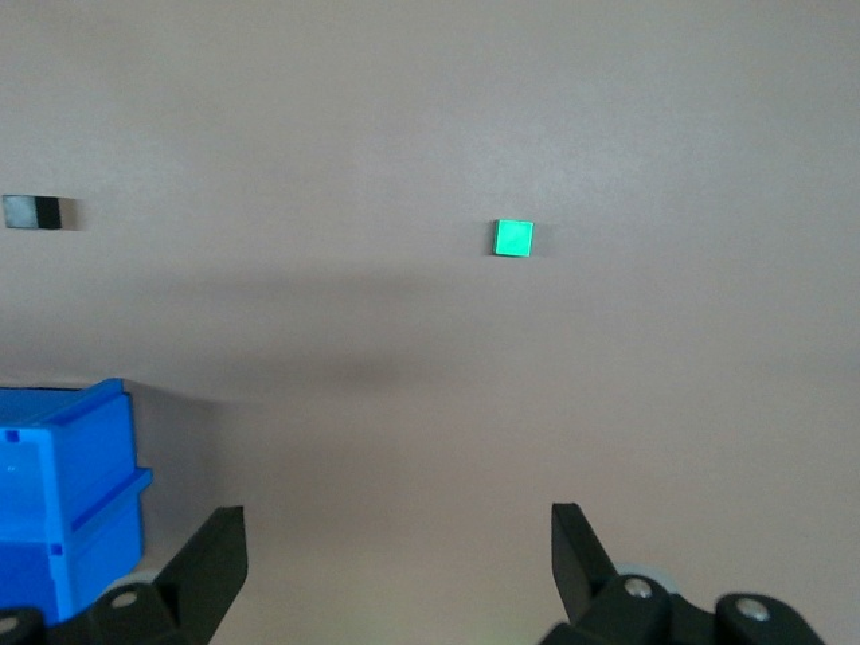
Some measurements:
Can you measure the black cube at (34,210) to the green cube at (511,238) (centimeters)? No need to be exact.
About 52 cm, straight-line.
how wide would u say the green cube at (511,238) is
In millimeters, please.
The green cube at (511,238): about 40 mm.
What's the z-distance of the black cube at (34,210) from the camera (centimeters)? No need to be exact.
It's 56 cm away.
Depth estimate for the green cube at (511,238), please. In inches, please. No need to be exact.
21 in from the camera.
